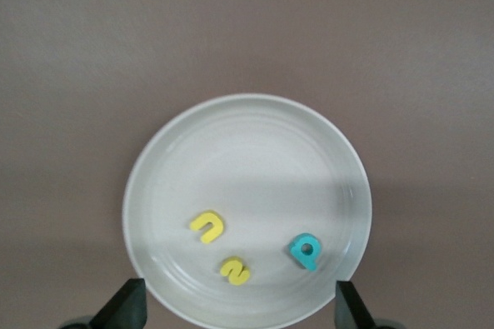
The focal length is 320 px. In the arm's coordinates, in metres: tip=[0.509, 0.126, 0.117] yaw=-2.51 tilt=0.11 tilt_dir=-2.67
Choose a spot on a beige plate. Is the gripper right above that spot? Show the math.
Beige plate: pixel (246, 152)
Where the gripper would land: (236, 222)
Offset right in the image ≈ 0.010 m
Offset up in the image ≈ 0.060 m
Image right, in the arm's axes = (cos(yaw), sin(yaw)) = (cos(-2.51), sin(-2.51)) = (-0.807, -0.590)
Image up, in the arm's axes = (-sin(yaw), cos(yaw)) = (0.590, -0.807)
Move = offset right * image right + offset up * image up = 0.010 * (-0.807, -0.590) + 0.060 * (0.590, -0.807) = (0.027, -0.054) m
Target = tip + move = (0.509, 0.126) + (0.027, -0.054) = (0.536, 0.072) m
Distance to move = sqrt(0.027^2 + (-0.054)^2) = 0.060 m
Lined up (within 0.02 m)? 0.060 >= 0.02, so no
